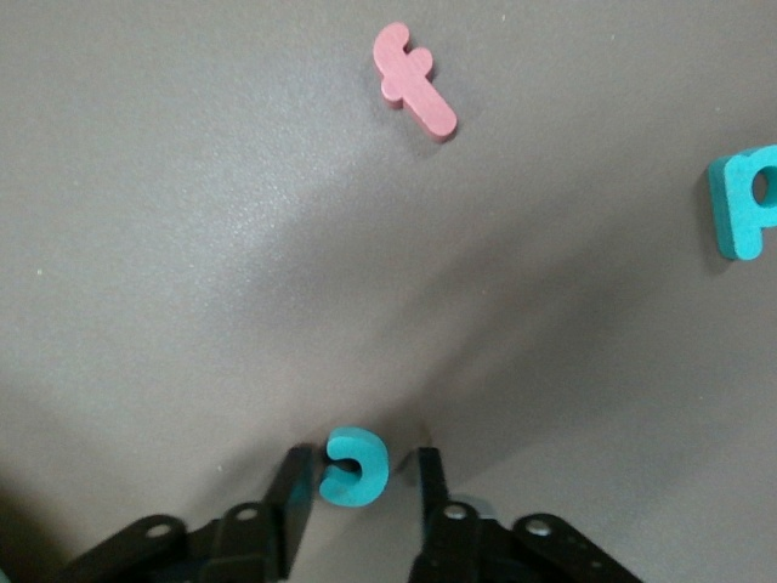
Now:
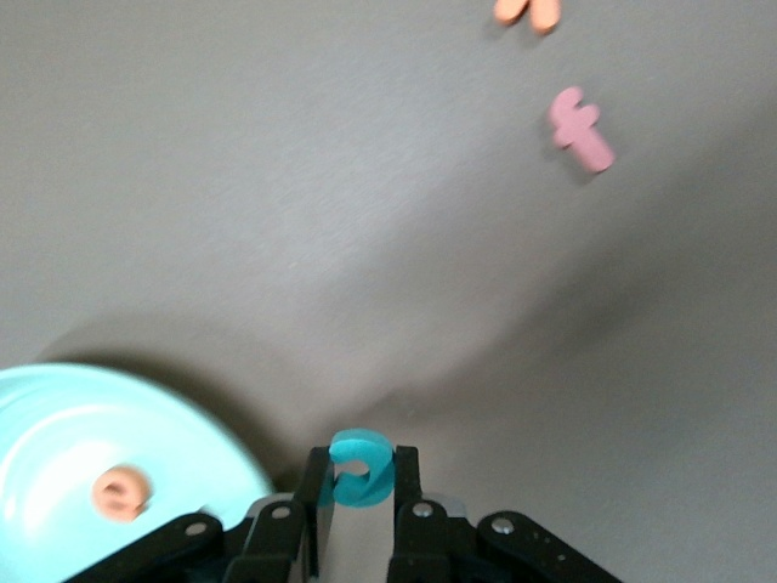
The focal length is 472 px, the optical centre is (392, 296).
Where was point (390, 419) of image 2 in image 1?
[194, 477]
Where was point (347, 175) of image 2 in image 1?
[107, 147]
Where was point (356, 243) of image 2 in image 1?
[127, 241]
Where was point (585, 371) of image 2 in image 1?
[445, 400]
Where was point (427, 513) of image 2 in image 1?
on the gripper
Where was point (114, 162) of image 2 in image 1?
out of view
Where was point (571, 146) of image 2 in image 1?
[403, 103]
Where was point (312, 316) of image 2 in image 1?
[75, 343]
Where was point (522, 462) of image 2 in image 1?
[373, 522]
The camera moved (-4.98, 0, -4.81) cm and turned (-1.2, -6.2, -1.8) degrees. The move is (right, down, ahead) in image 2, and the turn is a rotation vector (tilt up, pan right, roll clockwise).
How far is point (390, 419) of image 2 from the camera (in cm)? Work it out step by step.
Same point in image 1: (194, 477)
Lens distortion: small
Corrected for the turn = (194, 477) rotated by (1.2, 6.2, 1.8) degrees = (248, 454)
Parallax in x = 248 − 390 = -142 px
Pixels from centre = 248 − 392 = -144 px
Depth = (focal length × move right − pixels from centre × move ahead) ÷ parallax = (472 × (-4.98) − (-144) × (-4.81)) ÷ (-142) = (-2350.56 − 692.64) ÷ (-142) = -3043.2 ÷ (-142) = 21.4 cm
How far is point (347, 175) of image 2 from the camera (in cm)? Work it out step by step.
Same point in image 1: (107, 147)
Lens distortion: small
Corrected for the turn = (107, 147) rotated by (1.2, 6.2, 1.8) degrees = (176, 137)
Parallax in x = 176 − 347 = -171 px
Pixels from centre = 176 − 392 = -216 px
Depth = (focal length × move right − pixels from centre × move ahead) ÷ parallax = (472 × (-4.98) − (-216) × (-4.81)) ÷ (-171) = (-2350.56 − 1038.96) ÷ (-171) = -3389.52 ÷ (-171) = 19.8 cm
